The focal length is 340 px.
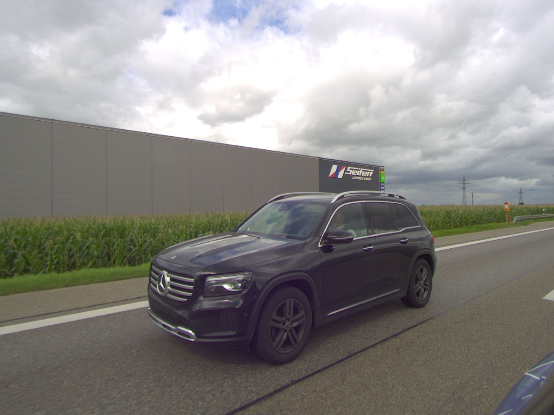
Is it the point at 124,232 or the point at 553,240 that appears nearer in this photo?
the point at 124,232

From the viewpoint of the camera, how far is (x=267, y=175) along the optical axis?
75.7m

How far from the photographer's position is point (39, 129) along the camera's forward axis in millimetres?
46167

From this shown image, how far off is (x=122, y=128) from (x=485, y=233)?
51797 millimetres

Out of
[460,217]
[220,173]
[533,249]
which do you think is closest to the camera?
[533,249]

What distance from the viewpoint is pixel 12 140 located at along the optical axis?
44000mm

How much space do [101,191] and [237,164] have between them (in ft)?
88.2

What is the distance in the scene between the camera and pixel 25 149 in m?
44.9

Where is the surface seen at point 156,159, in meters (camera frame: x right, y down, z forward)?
(-20.70, -7.89, 57.81)

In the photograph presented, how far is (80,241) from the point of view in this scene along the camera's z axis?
11024 millimetres

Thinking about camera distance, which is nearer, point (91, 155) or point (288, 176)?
point (91, 155)

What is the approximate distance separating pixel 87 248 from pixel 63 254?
2.84ft

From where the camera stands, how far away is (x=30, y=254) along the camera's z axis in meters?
10.2

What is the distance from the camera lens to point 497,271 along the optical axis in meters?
8.04

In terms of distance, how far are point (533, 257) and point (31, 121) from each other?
55.6 m

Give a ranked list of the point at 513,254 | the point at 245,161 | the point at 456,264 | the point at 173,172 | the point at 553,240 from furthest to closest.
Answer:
the point at 245,161 > the point at 173,172 > the point at 553,240 > the point at 513,254 > the point at 456,264

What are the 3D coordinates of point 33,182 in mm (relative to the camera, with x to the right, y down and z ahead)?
(-33481, -3281, 45598)

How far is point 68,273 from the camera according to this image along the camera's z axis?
38.2ft

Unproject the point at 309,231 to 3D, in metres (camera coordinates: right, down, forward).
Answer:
(0.53, 0.38, 5.73)

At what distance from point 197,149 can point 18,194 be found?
28.9m

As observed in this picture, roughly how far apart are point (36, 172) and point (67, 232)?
44.2 m

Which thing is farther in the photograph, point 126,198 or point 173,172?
point 173,172

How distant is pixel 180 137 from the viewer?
200 feet
